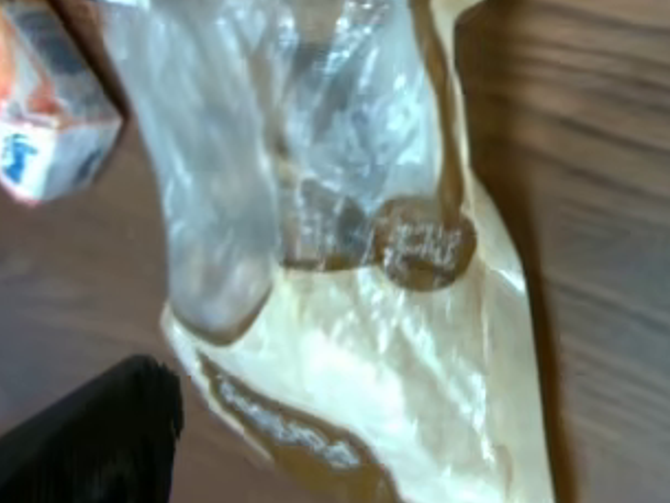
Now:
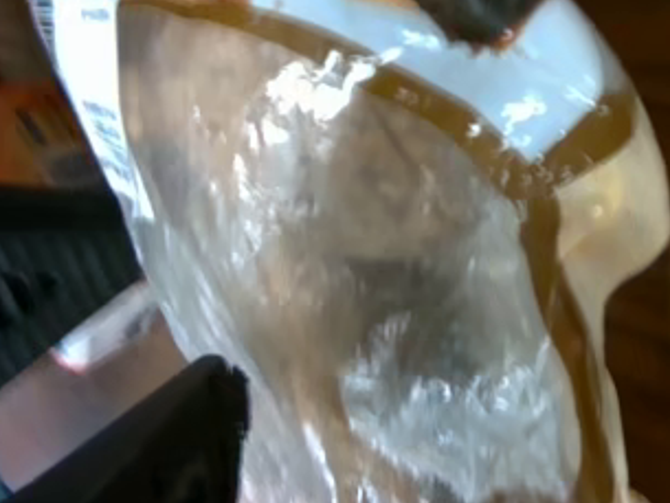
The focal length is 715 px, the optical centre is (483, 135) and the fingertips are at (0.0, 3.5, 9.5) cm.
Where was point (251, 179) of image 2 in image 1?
out of view
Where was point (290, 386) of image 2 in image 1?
[250, 124]
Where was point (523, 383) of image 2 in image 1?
[407, 101]
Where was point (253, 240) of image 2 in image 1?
[233, 7]
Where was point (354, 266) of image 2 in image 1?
[299, 28]
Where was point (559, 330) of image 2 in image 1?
[429, 60]
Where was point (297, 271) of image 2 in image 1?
[261, 31]
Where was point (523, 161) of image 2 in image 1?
out of view
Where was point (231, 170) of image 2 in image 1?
out of view
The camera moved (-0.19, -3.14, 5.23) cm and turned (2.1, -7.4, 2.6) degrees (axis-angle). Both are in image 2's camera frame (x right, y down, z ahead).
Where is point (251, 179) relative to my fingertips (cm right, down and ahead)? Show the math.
In image 1: out of view, so can't triangulate
Depth ≈ 9.0 cm
Right of the camera = (x - centre x) * depth / focal length = (251 - 483) * 9.0 / 715 = -2.9 cm
Down from the camera = (y - centre y) * depth / focal length = (179 - 135) * 9.0 / 715 = 0.6 cm
From the fingertips = (right, down, depth) - fingertips = (-2.9, 0.6, 9.0) - (0.0, 3.5, 9.5) = (-2.9, -2.9, -0.5) cm
Between the fingers? no
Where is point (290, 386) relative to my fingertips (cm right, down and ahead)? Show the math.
In image 1: (250, 124)
Lens distortion: small
Without the rotation = (250, 124) rotated by (-2.1, 7.4, -2.6) degrees = (349, 158)
Shift in y = 158 - 386 = -228 px
Pixels from centre = 158 - 135 = 23 px
Depth = (focal length * move down - pixels from centre * move ahead) / shift = (715 * (-3.14) - 23 * 5.23) / (-228) = (-2245.1 - 120.29) / (-228) = -2365.39 / (-228) = 10.4 cm
Right of the camera = (x - centre x) * depth / focal length = (290 - 483) * 10.4 / 715 = -2.8 cm
Down from the camera = (y - centre y) * depth / focal length = (386 - 135) * 10.4 / 715 = 3.7 cm
From the fingertips = (right, down, depth) - fingertips = (-2.8, 3.7, 10.4) - (0.0, 3.5, 9.5) = (-2.8, 0.2, 0.9) cm
Between the fingers? maybe
